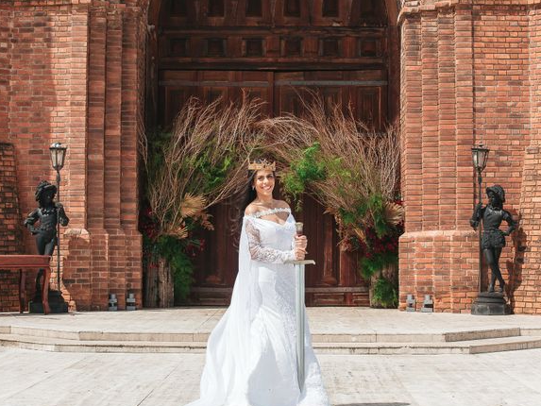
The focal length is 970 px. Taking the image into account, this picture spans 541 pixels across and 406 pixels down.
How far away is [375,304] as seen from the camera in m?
15.8

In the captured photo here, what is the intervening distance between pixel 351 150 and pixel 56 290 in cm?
516

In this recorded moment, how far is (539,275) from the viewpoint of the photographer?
46.9ft

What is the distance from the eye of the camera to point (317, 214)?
16.6m

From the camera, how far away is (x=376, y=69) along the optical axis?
55.7 ft

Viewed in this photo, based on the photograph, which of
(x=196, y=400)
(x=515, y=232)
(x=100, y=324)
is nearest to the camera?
(x=196, y=400)

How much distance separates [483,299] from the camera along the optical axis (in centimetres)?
1409

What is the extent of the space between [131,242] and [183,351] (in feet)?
15.1

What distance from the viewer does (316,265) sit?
16.6 meters

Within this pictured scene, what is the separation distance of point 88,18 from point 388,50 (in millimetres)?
5211

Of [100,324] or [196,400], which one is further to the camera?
[100,324]

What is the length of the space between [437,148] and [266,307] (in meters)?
8.52

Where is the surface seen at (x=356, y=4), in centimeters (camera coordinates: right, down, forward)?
(152, -351, 1718)

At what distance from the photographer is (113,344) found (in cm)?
1078

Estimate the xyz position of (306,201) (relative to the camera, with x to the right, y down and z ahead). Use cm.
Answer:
(61, -2, 1658)

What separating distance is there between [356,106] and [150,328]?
22.2 feet

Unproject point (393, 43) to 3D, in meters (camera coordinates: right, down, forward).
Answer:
(2.12, -2.75, 16.83)

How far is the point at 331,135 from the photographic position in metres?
15.9

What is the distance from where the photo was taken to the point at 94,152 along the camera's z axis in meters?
15.0

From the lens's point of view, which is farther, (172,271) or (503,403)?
(172,271)

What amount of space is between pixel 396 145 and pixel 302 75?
222 centimetres

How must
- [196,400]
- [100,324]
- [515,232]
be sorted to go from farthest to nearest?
[515,232], [100,324], [196,400]
